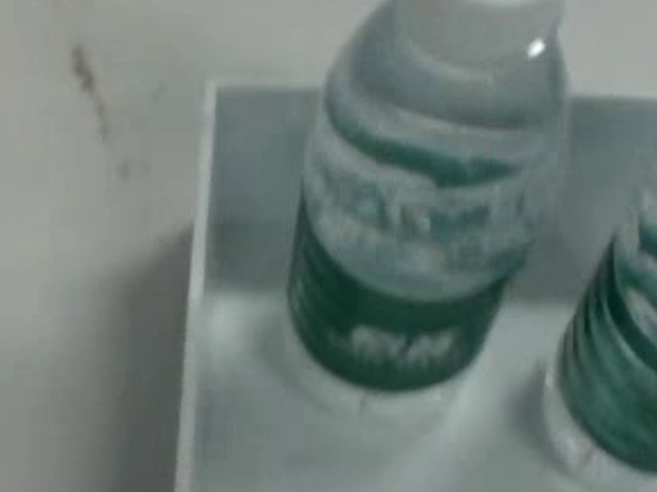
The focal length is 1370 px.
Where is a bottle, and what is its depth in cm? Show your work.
Location: (429, 177)
Edges: (323, 106), (558, 165)
Size in the image = sqrt((558 - 323)^2 + (165 - 106)^2) = 242 px
True size: about 5.7 cm
Depth = focal length * true size / size in the image = 1370 * 5.7 / 242 = 32.3 cm
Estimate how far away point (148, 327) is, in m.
0.443
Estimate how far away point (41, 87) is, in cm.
48.5
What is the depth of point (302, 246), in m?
0.363
